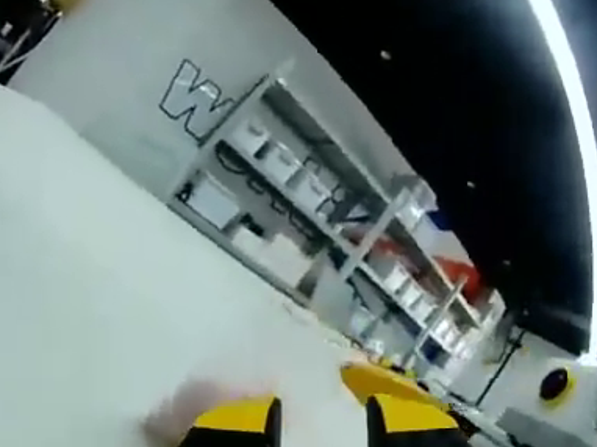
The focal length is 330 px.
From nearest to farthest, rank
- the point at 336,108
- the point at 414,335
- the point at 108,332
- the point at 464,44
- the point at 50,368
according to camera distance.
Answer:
1. the point at 50,368
2. the point at 108,332
3. the point at 464,44
4. the point at 336,108
5. the point at 414,335

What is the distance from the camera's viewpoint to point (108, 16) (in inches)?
76.36

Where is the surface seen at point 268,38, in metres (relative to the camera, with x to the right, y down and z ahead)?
(-0.305, -1.707, 2.709)

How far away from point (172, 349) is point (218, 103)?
9.010 feet

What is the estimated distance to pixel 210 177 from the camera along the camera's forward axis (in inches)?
96.31

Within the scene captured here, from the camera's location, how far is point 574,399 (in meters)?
0.118

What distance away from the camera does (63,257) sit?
0.236m

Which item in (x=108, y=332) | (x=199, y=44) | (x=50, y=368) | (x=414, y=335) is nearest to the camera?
(x=50, y=368)

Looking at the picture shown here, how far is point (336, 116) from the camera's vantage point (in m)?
3.254

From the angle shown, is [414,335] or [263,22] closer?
[263,22]

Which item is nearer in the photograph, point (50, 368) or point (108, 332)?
point (50, 368)

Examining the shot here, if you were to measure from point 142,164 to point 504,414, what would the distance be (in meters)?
2.820

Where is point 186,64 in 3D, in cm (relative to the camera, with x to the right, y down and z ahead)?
(-94.6, -133.6, 244.4)

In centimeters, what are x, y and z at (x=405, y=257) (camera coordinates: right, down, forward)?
(134.1, 41.1, 400.1)

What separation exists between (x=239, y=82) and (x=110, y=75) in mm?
1134

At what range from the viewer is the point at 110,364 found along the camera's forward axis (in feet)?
0.556

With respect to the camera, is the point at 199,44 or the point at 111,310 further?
the point at 199,44

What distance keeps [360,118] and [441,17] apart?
154.0cm

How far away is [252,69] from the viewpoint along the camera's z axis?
2.735 m

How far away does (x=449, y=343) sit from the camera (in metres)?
4.064

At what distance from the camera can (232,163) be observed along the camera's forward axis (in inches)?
112.54

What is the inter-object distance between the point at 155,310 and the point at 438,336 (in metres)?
4.360

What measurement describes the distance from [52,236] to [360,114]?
347.1 centimetres
